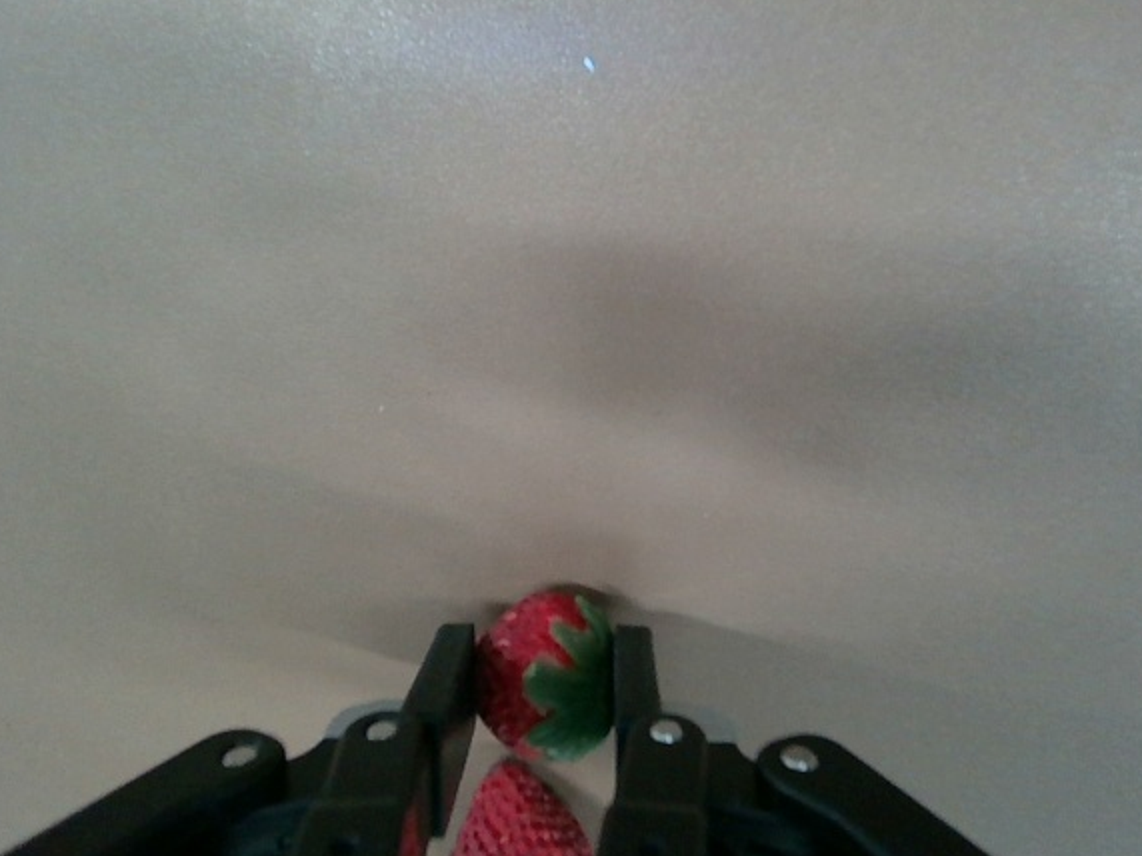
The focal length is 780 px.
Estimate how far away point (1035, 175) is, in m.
0.132
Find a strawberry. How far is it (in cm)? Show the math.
Pixel: (543, 667)
Edge pixels: (544, 593), (544, 755)
Apparent span = 755 - 593 = 162 px
Physical span ≈ 3.0 cm
Depth = focal length · physical span / apparent span = 780 · 3.0 / 162 = 14.4 cm
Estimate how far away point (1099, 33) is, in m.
0.126
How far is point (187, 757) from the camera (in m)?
0.108
